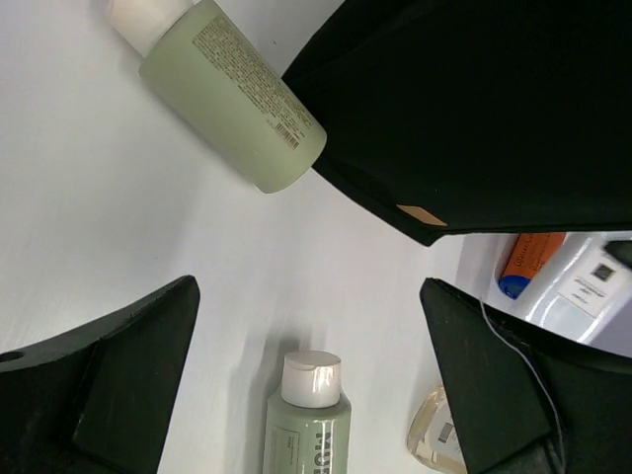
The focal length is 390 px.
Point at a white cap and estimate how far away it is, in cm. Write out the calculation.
Location: (310, 384)
Endpoints: (282, 379), (340, 379)
Apparent size = 340 - 282 = 58 px
Actual size ~ 4.6 cm
Depth = focal length * actual size / apparent size = 390 * 4.6 / 58 = 30.9 cm
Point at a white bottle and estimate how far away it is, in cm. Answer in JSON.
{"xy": [580, 290], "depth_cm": 39.3}
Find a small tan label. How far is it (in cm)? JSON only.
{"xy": [416, 211], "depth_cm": 37.8}
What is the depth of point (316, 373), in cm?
29.8
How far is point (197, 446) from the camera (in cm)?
29.7
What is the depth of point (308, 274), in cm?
35.8
